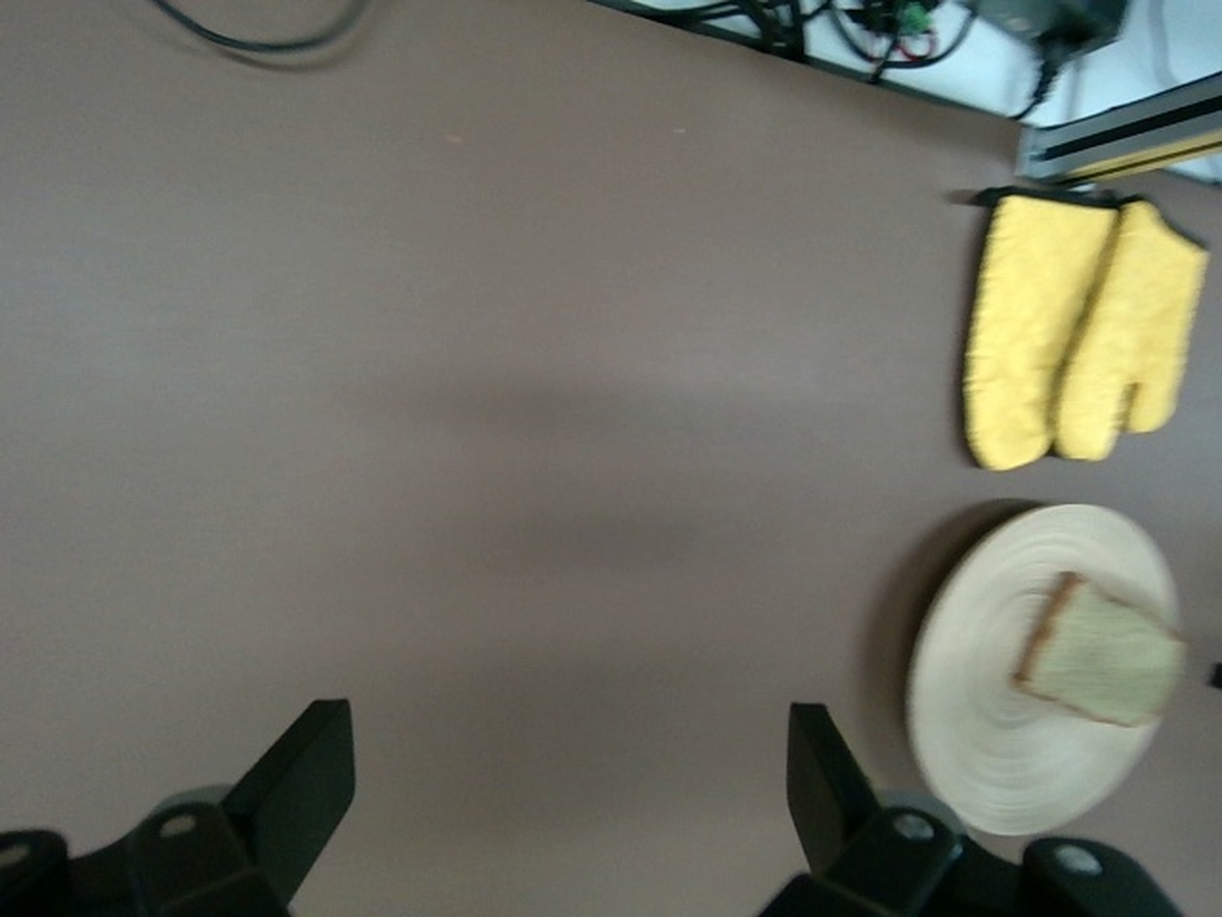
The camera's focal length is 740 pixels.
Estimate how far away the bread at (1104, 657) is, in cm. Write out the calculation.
Actual span ≈ 10.8 cm
Endpoints: (1077, 713), (1130, 607)
Apparent span = √((1130 - 1077)² + (713 - 607)²) = 119 px
Depth = focal length · actual span / apparent span = 740 · 10.8 / 119 = 67.2 cm
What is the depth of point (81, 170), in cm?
40.1
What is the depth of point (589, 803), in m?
0.554
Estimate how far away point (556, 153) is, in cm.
48.5
